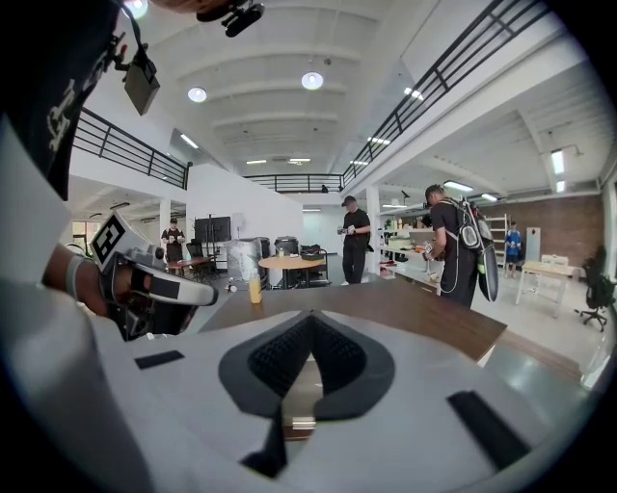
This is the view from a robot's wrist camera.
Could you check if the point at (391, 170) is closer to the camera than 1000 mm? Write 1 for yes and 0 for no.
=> 0
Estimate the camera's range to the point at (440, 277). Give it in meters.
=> 1.704
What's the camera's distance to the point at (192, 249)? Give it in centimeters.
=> 325.2
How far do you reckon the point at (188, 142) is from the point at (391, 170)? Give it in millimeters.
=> 7684
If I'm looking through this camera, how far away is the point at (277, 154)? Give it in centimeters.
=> 707.8
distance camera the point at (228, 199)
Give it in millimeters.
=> 3984
